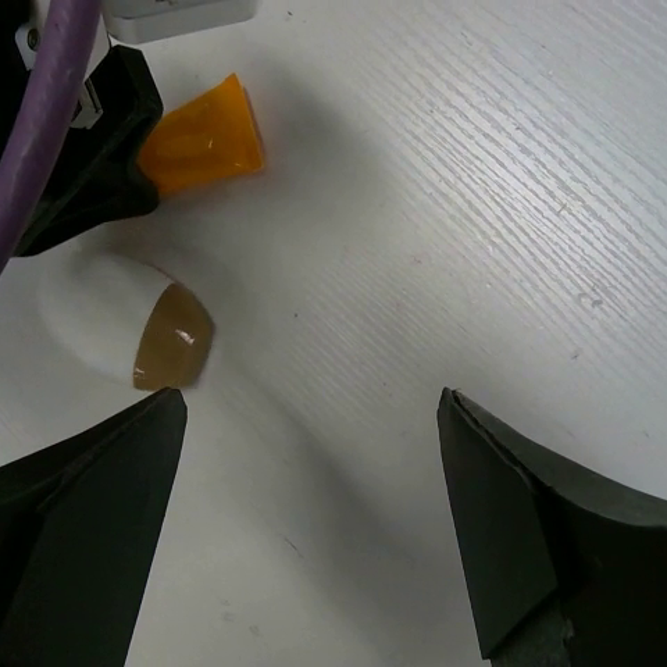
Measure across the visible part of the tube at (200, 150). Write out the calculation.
Real size ≈ 3.8 cm
Endpoints: (183, 105), (212, 182)
Apparent size = √((212 - 183)² + (182 - 105)²) = 82 px
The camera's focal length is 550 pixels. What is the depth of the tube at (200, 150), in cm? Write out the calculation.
Distance from the camera = focal length × real size / apparent size = 550 × 3.8 / 82 = 25.5 cm
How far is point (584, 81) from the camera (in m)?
0.215
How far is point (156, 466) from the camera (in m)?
0.127
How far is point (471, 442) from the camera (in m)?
0.119
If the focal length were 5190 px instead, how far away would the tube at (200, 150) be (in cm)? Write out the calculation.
Distance from the camera = focal length × real size / apparent size = 5190 × 3.8 / 82 = 240.5 cm
